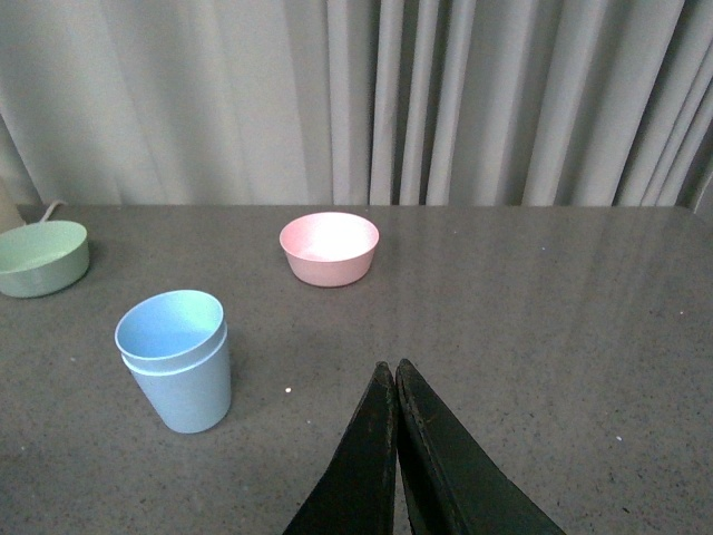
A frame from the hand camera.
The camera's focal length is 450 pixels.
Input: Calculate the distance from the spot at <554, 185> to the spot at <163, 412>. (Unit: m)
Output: 0.631 m
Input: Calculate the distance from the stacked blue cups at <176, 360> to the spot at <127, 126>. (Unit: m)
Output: 0.499 m
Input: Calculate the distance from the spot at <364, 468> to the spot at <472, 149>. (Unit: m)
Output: 0.676 m
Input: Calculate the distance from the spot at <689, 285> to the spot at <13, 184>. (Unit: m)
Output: 0.986 m
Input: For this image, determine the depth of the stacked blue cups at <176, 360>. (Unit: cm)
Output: 29.8 cm
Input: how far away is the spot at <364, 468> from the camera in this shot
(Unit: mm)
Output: 67 mm
